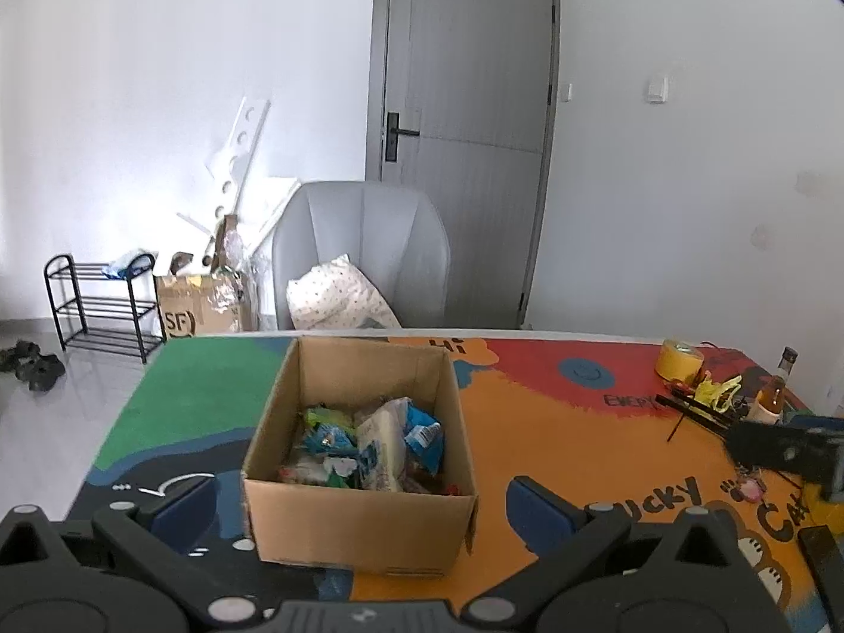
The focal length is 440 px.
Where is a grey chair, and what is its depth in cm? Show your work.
Location: (361, 256)
Endpoints: (272, 254), (451, 254)
Size in the image = 451 − 272 = 179 px
True size ≈ 45.4 cm
Distance = focal length × true size / size in the image = 440 × 45.4 / 179 = 111.6 cm
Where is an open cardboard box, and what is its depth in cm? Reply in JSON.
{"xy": [361, 521], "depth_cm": 27.5}
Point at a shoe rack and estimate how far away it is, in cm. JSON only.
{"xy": [99, 309], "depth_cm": 210.6}
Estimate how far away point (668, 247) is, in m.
1.04
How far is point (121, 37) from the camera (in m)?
1.41
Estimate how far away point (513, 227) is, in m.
1.98
